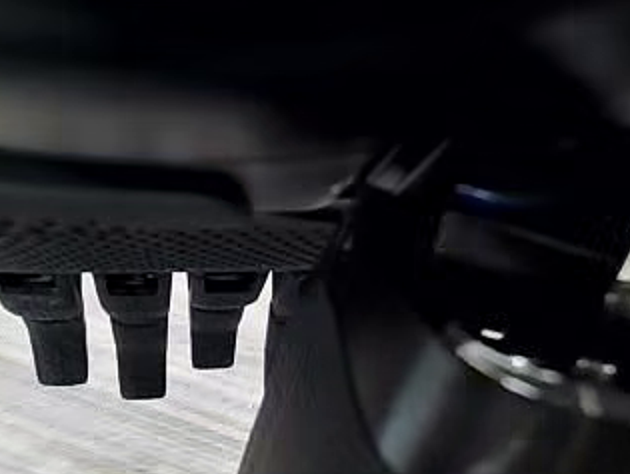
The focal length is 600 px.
Camera-to-point [23, 217] range? Reply in plain English.
Answer:
Point [23, 217] appears at a camera distance of 7.1 cm.
Checking: how far is point [433, 467] from my camera right now? Reply in plain English.
Answer:
Point [433, 467] sits 5.7 cm from the camera.
quick check: point [55, 323] or point [309, 433] closer to cam? Reply in plain English.
Answer:
Of the two, point [55, 323] and point [309, 433], the one nearest the camera is point [309, 433].
What's the distance to point [593, 419] from the camera position? Reply in plain English.
Answer:
Relative to the camera, point [593, 419] sits at a depth of 5.3 cm.
Can you tell how far point [117, 147] is from the camera? Reply in plain English.
Answer:
Point [117, 147] appears at a camera distance of 6.0 cm.
how far is it point [309, 433] to point [23, 217]
Reply in plain English.
Answer:
In the real scene, point [309, 433] and point [23, 217] are separated by 4.3 cm, point to point.
Quick one: depth of point [329, 349]? Reply in plain English.
Answer:
Along the camera's viewing axis, point [329, 349] is 6.5 cm out.
